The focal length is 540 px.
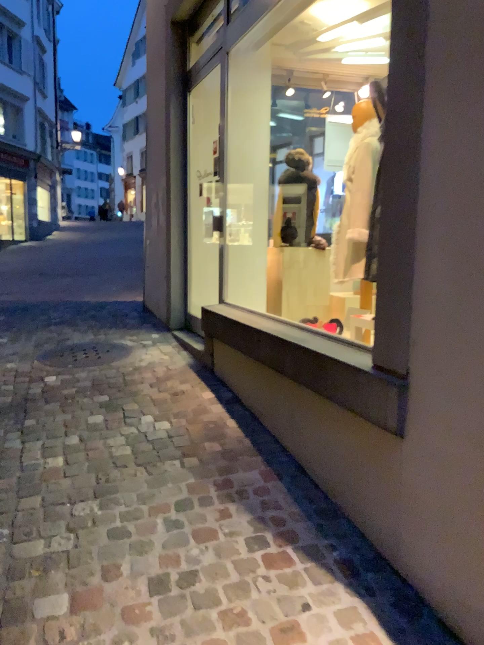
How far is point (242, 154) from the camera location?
3.82 metres

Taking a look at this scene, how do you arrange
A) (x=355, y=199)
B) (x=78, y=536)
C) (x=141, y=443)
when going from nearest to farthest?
(x=78, y=536), (x=141, y=443), (x=355, y=199)

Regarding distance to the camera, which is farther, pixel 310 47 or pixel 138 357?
pixel 310 47

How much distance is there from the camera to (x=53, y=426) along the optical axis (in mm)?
2893

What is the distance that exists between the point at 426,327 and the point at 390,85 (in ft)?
2.61

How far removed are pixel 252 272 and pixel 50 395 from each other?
150 centimetres

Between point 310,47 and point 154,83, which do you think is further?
point 154,83

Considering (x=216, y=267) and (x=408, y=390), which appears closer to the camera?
(x=408, y=390)

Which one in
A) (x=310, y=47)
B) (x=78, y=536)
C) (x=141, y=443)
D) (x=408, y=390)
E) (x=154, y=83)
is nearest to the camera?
(x=408, y=390)

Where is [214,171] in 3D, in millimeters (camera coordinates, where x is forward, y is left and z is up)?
(3945, 196, 1055)

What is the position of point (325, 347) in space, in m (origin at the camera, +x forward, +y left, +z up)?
(2.22, -0.35, -0.13)

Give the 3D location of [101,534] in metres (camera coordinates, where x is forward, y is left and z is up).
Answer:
(1.98, 0.52, -0.80)

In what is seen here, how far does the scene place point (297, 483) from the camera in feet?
7.60

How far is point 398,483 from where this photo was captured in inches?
69.3

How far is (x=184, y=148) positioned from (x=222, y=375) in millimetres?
2197

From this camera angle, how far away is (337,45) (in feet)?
14.4

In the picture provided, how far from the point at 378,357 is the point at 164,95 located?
152 inches

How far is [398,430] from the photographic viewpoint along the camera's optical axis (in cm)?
175

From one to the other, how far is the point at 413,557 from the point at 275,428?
1.11 meters

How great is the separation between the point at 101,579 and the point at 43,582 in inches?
7.2

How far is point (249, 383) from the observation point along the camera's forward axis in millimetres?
3074

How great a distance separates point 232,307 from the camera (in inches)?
136

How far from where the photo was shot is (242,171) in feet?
12.5
